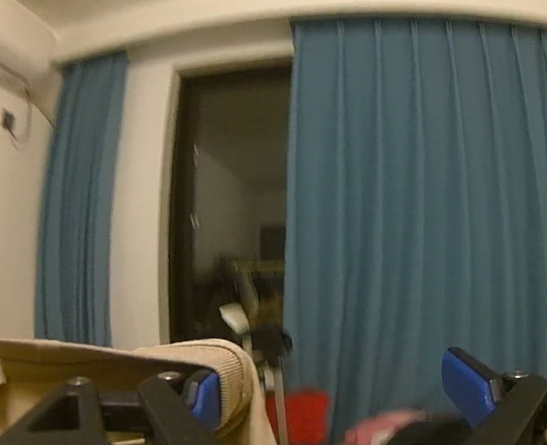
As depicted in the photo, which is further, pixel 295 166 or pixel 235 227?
pixel 235 227

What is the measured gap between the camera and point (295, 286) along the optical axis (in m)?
1.641

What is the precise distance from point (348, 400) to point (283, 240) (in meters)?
0.778

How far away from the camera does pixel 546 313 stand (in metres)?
1.392

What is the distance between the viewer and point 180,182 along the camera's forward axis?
2.102 m

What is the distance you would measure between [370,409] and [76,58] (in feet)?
7.492

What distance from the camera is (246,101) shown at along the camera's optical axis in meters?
2.084

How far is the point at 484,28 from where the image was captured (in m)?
1.641

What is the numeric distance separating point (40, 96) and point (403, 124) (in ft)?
6.208

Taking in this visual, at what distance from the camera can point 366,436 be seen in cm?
133.6

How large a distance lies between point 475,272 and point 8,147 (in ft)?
7.397

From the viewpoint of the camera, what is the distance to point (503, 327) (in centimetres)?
145.6

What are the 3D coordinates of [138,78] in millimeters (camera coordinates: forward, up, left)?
(2104, 783, 756)

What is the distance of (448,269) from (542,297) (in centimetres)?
42.4

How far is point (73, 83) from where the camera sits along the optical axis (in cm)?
207.7

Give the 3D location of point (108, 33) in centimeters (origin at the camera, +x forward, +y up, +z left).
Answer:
(190.7, 99.2, 89.7)

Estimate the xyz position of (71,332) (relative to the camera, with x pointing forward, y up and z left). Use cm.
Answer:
(189.1, -52.4, 104.8)

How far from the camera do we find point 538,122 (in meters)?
1.517

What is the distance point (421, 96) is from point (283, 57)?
70.5 centimetres

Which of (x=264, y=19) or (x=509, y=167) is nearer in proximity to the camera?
(x=509, y=167)

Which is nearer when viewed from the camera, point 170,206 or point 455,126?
point 455,126
